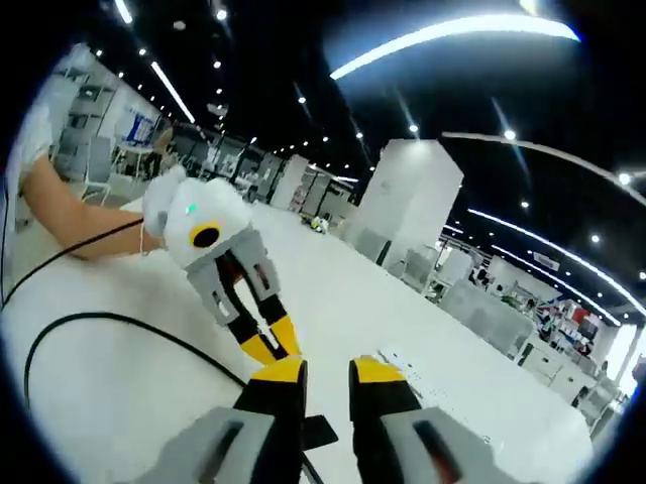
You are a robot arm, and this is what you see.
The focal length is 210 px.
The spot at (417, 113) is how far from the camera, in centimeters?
241.3

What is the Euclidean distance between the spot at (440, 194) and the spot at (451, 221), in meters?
2.385

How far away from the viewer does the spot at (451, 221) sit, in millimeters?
4746

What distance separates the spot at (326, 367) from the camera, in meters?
0.252

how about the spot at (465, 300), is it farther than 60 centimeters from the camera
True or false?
True.

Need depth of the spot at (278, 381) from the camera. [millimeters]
78

